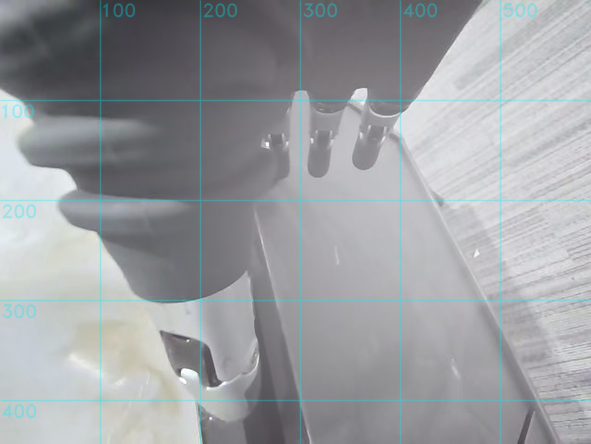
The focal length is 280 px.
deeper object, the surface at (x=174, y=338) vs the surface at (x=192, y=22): The surface at (x=174, y=338)
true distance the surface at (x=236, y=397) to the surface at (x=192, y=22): 8.4 cm
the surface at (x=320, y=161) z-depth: 16.7 cm
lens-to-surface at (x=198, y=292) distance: 6.2 cm
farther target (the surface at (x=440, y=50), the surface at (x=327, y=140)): The surface at (x=327, y=140)
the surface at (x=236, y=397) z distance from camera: 7.8 cm
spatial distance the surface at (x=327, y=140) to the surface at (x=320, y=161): 1.4 cm
